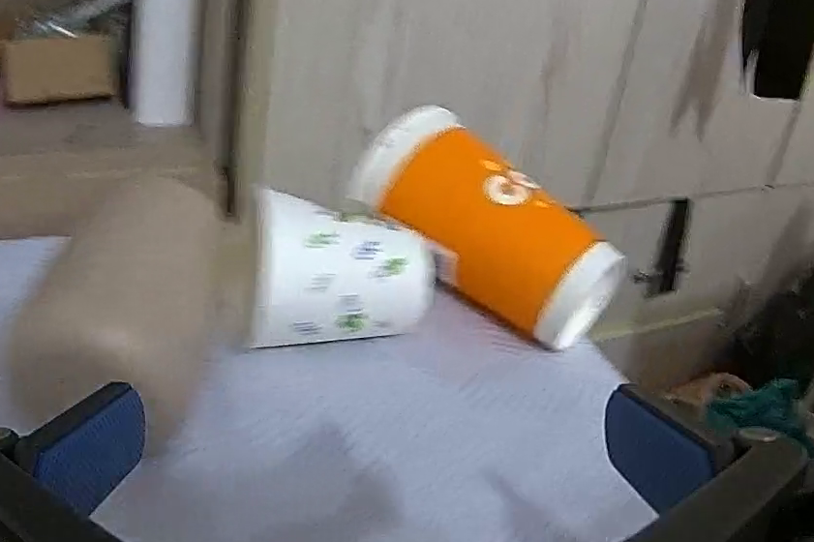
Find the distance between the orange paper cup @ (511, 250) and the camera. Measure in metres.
0.352 metres
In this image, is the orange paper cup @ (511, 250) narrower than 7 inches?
Yep
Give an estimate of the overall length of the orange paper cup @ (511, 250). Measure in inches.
6.0 inches
